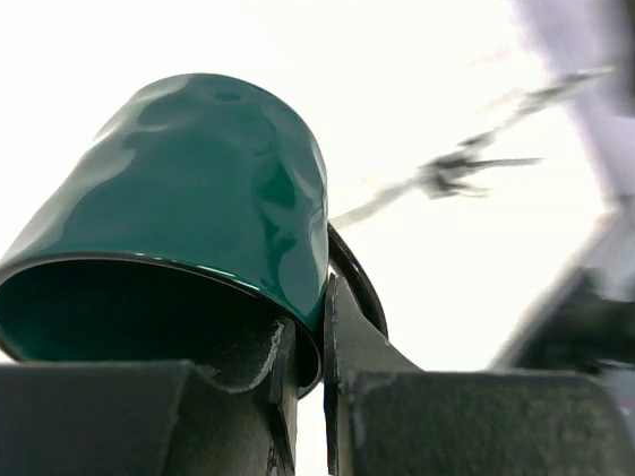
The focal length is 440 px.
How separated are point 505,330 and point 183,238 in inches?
16.49

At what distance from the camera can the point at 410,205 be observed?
0.413m

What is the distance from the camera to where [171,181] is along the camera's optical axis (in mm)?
113

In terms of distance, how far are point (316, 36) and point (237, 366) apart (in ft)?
1.233

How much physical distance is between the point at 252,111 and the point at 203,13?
0.246m

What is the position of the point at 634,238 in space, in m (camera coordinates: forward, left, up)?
(0.613, -0.459, 0.000)

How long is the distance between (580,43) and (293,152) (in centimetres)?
65.8

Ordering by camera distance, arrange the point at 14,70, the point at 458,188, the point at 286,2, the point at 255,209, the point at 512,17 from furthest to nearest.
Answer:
the point at 512,17 → the point at 286,2 → the point at 458,188 → the point at 14,70 → the point at 255,209

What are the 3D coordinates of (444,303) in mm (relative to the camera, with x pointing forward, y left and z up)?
(409, -119, -62)

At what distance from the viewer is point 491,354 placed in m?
0.428

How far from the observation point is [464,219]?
1.464 feet

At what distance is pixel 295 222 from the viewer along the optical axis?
125 millimetres

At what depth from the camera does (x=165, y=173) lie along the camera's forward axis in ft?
0.377

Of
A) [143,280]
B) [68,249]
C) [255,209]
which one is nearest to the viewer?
[68,249]

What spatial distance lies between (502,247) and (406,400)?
0.468 m

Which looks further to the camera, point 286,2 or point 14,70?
point 286,2

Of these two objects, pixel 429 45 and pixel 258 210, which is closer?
pixel 258 210

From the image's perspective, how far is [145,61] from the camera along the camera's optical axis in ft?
1.033

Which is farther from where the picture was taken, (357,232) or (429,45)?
(429,45)

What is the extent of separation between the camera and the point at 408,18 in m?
0.462

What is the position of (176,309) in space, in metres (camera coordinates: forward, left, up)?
(0.169, 0.053, -0.027)

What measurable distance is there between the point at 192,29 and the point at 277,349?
0.319 m

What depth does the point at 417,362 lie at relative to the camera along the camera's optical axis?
81mm
